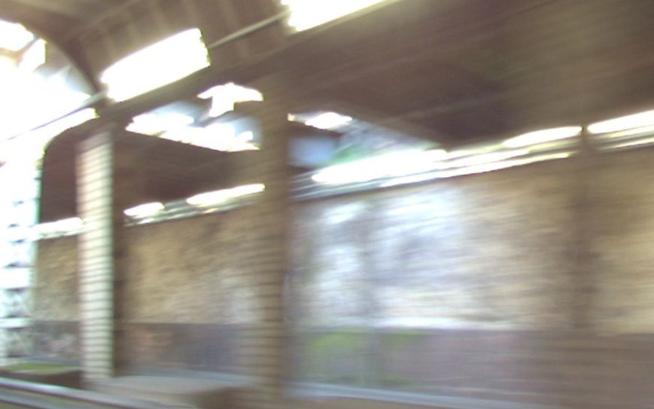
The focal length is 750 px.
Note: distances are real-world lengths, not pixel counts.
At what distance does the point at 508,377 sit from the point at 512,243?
220 centimetres

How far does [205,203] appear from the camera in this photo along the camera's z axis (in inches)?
754

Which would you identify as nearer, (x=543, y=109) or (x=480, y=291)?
(x=543, y=109)

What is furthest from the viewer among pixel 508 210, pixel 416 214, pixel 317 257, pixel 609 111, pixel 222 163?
pixel 222 163

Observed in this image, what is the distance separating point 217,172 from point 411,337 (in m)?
7.12

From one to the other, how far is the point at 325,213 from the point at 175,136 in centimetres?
327

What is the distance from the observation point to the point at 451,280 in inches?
523

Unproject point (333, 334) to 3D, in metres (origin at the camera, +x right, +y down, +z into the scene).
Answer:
(0.16, 2.57, 15.39)

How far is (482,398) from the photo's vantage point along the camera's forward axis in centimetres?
1162

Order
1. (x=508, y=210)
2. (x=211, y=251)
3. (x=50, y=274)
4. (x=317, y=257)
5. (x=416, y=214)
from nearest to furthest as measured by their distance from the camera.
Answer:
(x=508, y=210) → (x=416, y=214) → (x=317, y=257) → (x=211, y=251) → (x=50, y=274)

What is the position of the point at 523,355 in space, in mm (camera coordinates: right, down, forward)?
(3199, 2370, 11765)

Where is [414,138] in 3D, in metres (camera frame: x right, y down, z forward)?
(1.77, -1.28, 15.07)

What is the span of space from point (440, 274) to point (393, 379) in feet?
7.15

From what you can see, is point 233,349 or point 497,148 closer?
point 497,148

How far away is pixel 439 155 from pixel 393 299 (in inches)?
113

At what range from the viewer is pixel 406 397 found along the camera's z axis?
12.1 m

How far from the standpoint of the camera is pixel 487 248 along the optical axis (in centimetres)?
1277

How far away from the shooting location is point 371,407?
11042mm

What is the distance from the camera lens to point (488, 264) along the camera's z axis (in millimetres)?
12715

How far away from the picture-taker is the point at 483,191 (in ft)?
42.5

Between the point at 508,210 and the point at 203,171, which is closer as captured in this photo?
the point at 508,210

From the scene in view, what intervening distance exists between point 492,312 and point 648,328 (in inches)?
116

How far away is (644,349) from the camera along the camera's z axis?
1023 centimetres
